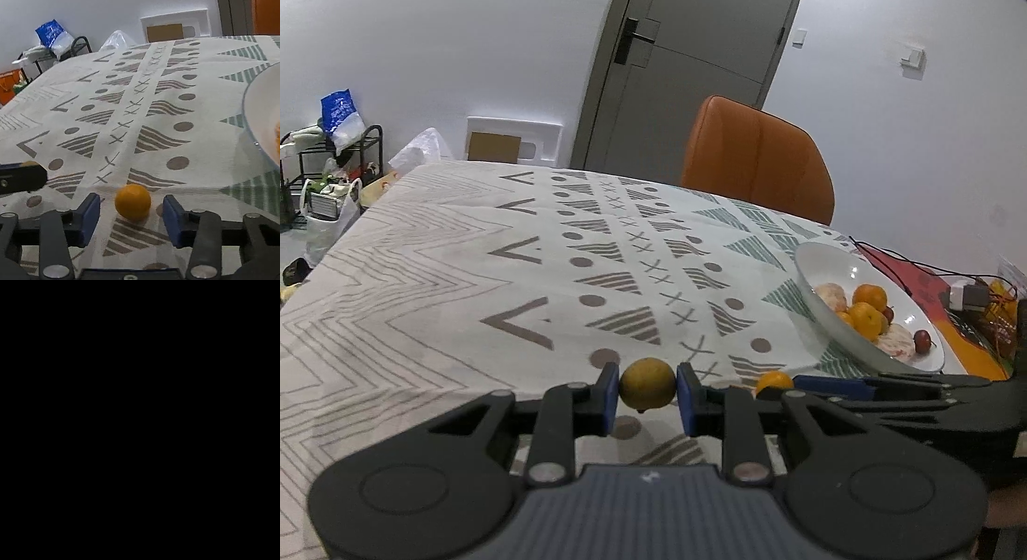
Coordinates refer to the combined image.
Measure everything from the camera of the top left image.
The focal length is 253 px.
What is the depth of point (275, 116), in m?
0.191
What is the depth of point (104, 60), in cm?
46.2
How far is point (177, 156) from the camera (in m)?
0.210
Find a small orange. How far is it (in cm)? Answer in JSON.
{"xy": [132, 201], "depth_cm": 16.4}
